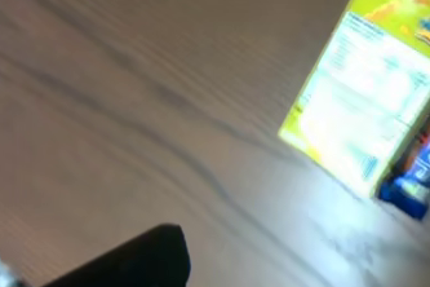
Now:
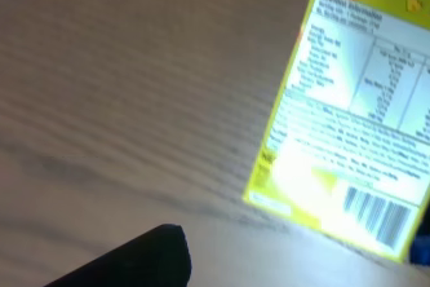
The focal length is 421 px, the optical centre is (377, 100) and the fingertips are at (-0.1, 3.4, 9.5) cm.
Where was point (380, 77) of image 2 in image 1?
[376, 71]
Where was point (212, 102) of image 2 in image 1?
[271, 70]
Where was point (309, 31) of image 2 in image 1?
[337, 35]
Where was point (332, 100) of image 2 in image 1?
[345, 80]
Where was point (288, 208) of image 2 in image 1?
[304, 145]
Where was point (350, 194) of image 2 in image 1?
[345, 144]
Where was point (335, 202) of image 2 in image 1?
[334, 146]
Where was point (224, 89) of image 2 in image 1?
[280, 63]
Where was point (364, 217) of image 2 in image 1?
[351, 161]
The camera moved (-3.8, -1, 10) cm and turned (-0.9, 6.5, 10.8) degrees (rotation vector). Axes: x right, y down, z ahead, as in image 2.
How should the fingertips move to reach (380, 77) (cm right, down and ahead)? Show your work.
Match in image 1: (376, 71)
Lens distortion: small
Corrected for the turn = (376, 71) rotated by (0.9, -6.5, -10.8) degrees = (322, 69)
Parallax in x = 322 - 380 = -58 px
Pixels from centre = 322 - 377 = -55 px
Depth = (focal length * move right - pixels from centre * move ahead) / parallax = (421 * (-3.8) - (-55) * 10) / (-58) = (-1599.8 - (-550)) / (-58) = -1049.8 / (-58) = 18.1 cm
Right of the camera = (x - centre x) * depth / focal length = (380 - 377) * 18.1 / 421 = 0.1 cm
Down from the camera = (y - centre y) * depth / focal length = (77 - 100) * 18.1 / 421 = -1.0 cm
Offset = (right, down, depth) - fingertips = (0.1, -1.0, 18.1) - (-0.1, 3.4, 9.5) = (0.2, -4.4, 8.6) cm
Would the fingertips close on that exact spot? no
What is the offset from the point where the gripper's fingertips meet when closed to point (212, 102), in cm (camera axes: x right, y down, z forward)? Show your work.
Match in image 1: (271, 70)
Lens distortion: small
Corrected for the turn = (271, 70) rotated by (0.9, -6.5, -10.8) degrees = (214, 88)
Parallax in y = 88 - 102 = -14 px
Pixels from centre = 88 - 100 = -12 px
Depth = (focal length * move down - pixels from centre * move ahead) / parallax = (421 * (-1) - (-12) * 10) / (-14) = (-421 - (-120)) / (-14) = -301 / (-14) = 21.5 cm
Right of the camera = (x - centre x) * depth / focal length = (212 - 377) * 21.5 / 421 = -8.4 cm
Down from the camera = (y - centre y) * depth / focal length = (102 - 100) * 21.5 / 421 = 0.1 cm
Offset = (right, down, depth) - fingertips = (-8.4, 0.1, 21.5) - (-0.1, 3.4, 9.5) = (-8.3, -3.3, 12.0) cm
Would the fingertips close on that exact spot? no
